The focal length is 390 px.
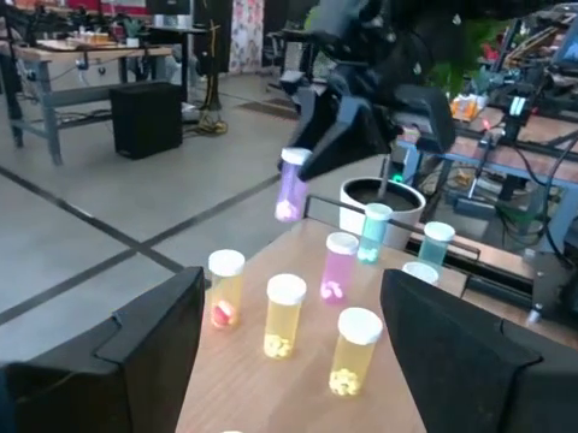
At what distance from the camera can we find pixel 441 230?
0.384 m

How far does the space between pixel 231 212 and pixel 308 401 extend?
2.406m

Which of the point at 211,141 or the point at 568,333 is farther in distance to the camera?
the point at 211,141

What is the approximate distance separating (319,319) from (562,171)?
1423 millimetres

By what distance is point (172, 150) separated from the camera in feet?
11.622

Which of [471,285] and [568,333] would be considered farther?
[471,285]

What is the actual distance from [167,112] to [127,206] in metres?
1.219

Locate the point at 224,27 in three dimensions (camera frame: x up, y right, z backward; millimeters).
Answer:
(2444, -834, -4983)

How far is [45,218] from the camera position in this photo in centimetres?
228.6

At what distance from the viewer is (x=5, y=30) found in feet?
9.681

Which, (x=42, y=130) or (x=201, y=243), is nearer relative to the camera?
(x=201, y=243)

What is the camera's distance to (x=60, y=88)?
3.206 meters

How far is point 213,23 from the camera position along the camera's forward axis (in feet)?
15.264

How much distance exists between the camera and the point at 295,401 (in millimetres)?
264

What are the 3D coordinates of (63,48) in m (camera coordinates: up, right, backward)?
(1.289, -1.731, -2.874)

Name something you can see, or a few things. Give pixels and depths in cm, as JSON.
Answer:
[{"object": "pink bottle", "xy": [288, 196], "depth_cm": 34.3}]

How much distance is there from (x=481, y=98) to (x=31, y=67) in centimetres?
308.0

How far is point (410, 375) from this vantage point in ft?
0.307
